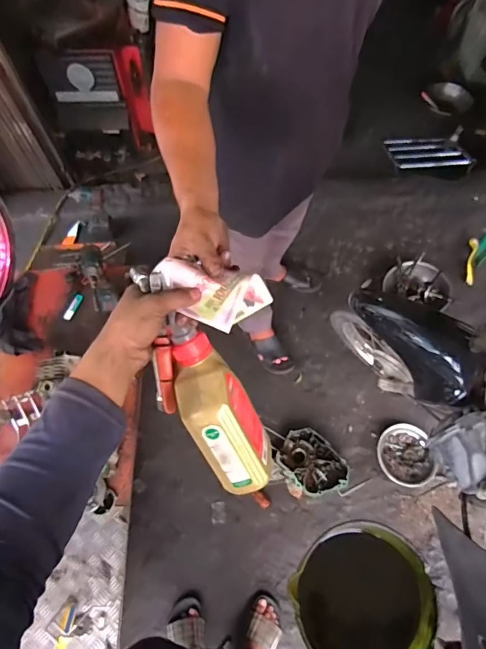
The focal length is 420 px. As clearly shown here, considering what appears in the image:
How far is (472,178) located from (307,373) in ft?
4.577

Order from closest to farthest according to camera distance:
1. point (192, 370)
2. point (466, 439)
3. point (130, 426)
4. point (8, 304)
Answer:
1. point (192, 370)
2. point (466, 439)
3. point (130, 426)
4. point (8, 304)

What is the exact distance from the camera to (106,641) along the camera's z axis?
107.1cm

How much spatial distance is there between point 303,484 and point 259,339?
568 mm

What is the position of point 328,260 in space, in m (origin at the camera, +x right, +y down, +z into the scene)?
(0.381, -0.274, 1.897)

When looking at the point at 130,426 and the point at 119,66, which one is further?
the point at 119,66

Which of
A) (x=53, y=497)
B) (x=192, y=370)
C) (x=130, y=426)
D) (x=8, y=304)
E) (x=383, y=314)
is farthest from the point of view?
(x=8, y=304)

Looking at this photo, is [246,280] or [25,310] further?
[25,310]

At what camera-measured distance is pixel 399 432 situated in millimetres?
1498

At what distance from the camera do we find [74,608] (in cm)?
110.6

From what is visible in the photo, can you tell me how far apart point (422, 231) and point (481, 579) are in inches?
58.80

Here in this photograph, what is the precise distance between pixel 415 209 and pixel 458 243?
0.274 meters

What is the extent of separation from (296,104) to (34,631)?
1420 millimetres

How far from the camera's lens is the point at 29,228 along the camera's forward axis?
197.1 centimetres

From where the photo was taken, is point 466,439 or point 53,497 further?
point 466,439

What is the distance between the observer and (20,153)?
6.782ft

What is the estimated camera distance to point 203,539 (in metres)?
1.353

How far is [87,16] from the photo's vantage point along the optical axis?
1.890 meters

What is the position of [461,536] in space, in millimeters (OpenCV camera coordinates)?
(505, 489, 926)

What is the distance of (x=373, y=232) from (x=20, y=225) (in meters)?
1.594

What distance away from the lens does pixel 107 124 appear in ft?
7.434

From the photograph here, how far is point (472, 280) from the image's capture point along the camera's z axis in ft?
5.881

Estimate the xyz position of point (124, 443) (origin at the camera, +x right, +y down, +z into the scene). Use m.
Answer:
(-0.380, 0.387, 1.331)
